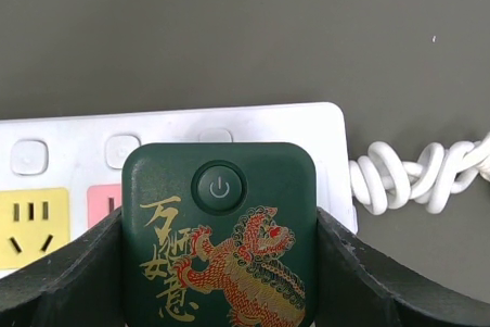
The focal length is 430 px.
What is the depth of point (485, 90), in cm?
22.8
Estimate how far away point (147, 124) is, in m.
0.189
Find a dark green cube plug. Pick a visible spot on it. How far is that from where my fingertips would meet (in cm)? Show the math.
Where the fingertips would meet: pixel (222, 216), depth ≈ 14.9 cm
Dark green cube plug: pixel (219, 217), depth ≈ 12.0 cm
Ahead = object depth - fingertip depth = 12.0 - 14.9 = -2.9 cm
Right of the fingertips ≈ 0.0 cm
Down from the fingertips ≈ -0.4 cm
Total distance = √(ahead² + right² + down²) = √((-2.9)² + 0.0² + (-0.4)²) = 2.9 cm
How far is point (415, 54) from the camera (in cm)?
22.8
